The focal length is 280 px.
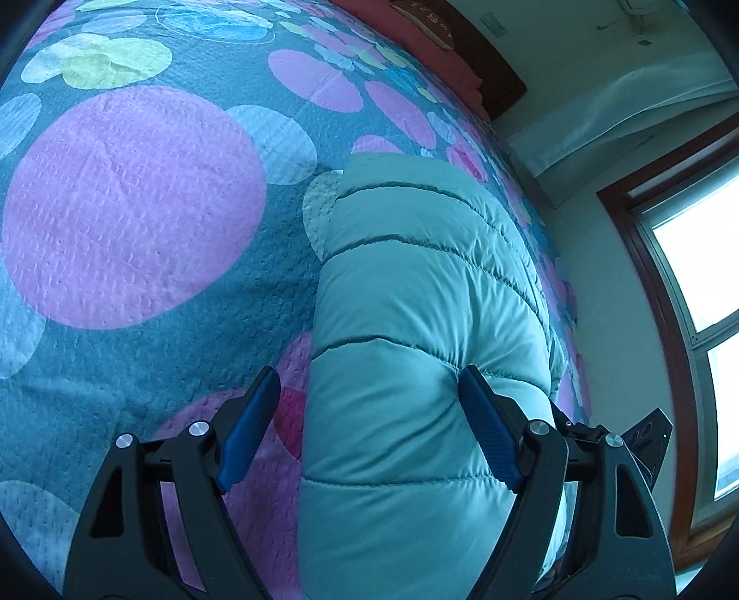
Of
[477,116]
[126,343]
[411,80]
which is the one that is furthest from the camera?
[477,116]

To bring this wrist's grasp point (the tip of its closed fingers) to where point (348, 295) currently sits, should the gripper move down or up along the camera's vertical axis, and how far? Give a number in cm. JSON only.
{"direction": "up", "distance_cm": 3.6}

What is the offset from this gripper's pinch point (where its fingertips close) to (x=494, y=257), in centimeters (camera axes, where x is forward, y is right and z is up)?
(1.0, 6.6, 5.7)

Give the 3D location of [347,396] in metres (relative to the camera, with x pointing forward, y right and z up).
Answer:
(0.097, -0.008, -0.035)

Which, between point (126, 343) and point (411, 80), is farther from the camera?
point (411, 80)

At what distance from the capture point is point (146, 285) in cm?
9.7

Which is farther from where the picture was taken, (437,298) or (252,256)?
(252,256)

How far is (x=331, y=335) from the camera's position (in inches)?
4.39

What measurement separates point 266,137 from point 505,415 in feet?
0.711

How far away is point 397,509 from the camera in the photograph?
73mm

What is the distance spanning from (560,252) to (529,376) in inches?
36.76

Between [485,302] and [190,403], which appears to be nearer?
[190,403]

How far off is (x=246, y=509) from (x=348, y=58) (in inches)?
22.11

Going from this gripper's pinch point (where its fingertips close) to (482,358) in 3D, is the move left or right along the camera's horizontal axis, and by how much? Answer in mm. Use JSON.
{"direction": "right", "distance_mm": 51}

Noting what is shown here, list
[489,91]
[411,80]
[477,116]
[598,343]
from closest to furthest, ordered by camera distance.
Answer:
[411,80] → [598,343] → [477,116] → [489,91]

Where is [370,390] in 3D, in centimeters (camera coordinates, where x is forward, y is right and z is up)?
(9.6, 0.0, -3.2)

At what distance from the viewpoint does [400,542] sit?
0.065m

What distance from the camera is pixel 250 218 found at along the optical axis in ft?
0.480

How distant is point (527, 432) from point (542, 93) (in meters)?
1.960

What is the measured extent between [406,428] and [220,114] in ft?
0.715

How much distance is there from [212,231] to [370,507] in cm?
14.1

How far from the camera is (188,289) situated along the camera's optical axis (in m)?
0.111

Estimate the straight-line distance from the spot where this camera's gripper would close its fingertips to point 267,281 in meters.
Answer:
0.069

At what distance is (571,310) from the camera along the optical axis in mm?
668

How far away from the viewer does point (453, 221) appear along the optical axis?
0.452 feet

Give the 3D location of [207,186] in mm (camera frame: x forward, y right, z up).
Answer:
(132, -91, 63)

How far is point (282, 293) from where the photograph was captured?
0.146 meters
